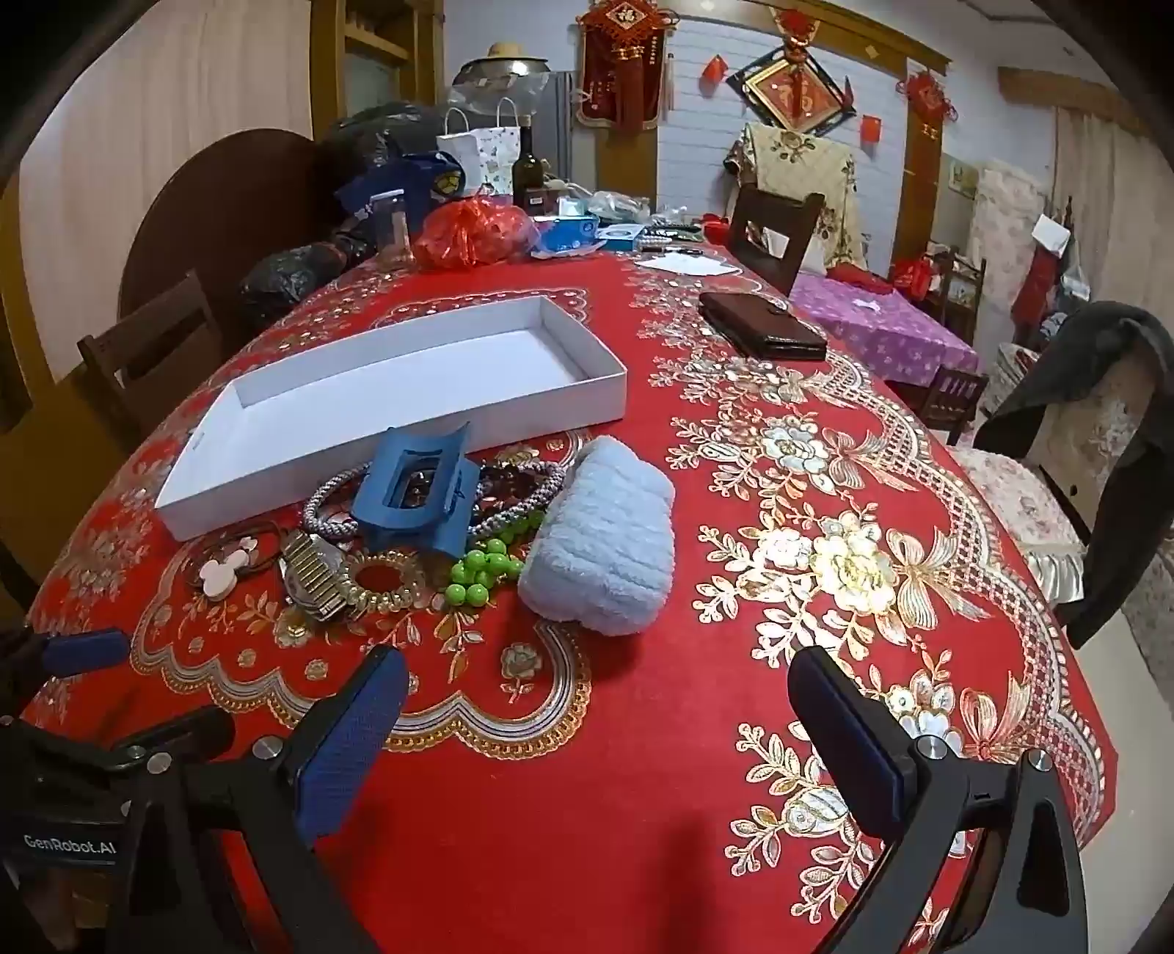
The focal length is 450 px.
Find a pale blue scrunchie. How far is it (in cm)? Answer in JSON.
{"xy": [601, 536], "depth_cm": 15.3}
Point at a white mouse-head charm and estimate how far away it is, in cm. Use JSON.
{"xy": [221, 577], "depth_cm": 19.0}
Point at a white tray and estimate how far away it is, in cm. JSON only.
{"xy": [403, 381], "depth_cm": 34.8}
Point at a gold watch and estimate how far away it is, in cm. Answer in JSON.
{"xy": [316, 580], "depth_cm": 18.0}
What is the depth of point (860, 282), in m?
2.046
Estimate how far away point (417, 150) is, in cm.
98.2
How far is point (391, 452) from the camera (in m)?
0.203
